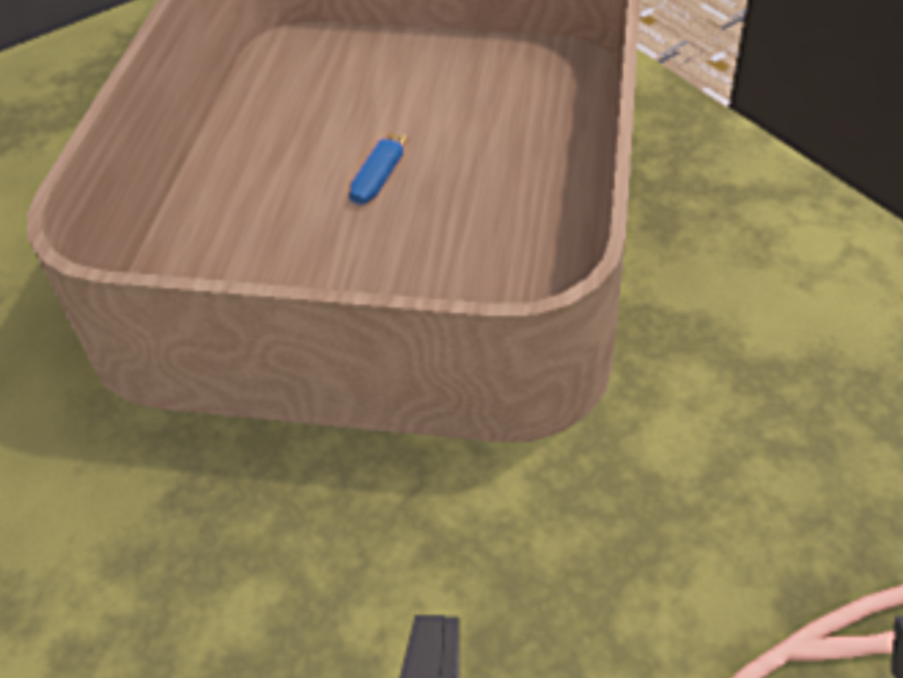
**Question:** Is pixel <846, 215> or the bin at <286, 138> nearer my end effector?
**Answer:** Between pixel <846, 215> and the bin at <286, 138>, my fingertips are closest to pixel <846, 215>.

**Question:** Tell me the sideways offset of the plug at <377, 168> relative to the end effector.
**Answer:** The left-right offset of the plug at <377, 168> with respect to the end effector is 75 millimeters left.

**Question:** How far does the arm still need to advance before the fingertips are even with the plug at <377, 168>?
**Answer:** The gripper's remaining advance to be level with the plug at <377, 168> is 241 millimeters.

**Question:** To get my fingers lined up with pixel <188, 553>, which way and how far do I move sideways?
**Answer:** The TCP must translate sideways to align with pixel <188, 553>, by 119 millimeters left.

